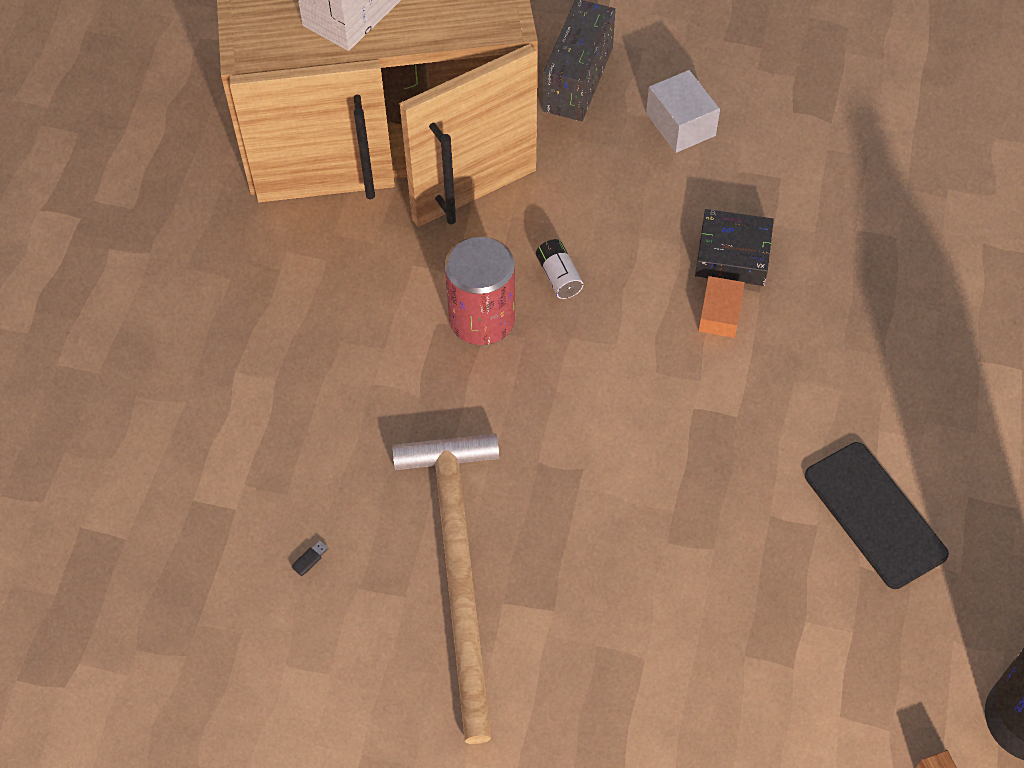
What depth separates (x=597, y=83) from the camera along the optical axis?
187.3 cm

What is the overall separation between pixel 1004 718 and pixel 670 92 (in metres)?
0.810

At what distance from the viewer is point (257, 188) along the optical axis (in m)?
1.763

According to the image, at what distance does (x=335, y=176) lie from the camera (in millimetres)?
1764

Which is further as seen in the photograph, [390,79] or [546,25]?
[546,25]

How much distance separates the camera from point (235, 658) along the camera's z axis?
150.1 cm

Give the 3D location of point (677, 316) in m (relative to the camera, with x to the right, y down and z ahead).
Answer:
(0.185, -0.076, 1.703)

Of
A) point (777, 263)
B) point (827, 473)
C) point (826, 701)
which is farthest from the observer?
point (777, 263)

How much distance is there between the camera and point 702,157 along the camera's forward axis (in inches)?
71.58

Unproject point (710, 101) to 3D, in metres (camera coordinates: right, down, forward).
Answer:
(0.234, -0.334, 1.797)

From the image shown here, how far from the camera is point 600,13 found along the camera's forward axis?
6.046ft

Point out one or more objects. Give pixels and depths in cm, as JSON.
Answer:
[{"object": "can", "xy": [480, 290], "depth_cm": 159.2}, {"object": "block", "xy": [721, 307], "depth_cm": 167.8}]

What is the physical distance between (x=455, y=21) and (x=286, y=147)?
0.237 metres

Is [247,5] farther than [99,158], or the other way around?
[99,158]

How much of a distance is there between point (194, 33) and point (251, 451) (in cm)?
61.3

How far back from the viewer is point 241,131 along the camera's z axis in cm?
167.5

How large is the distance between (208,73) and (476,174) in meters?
0.394

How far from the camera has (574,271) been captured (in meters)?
1.699
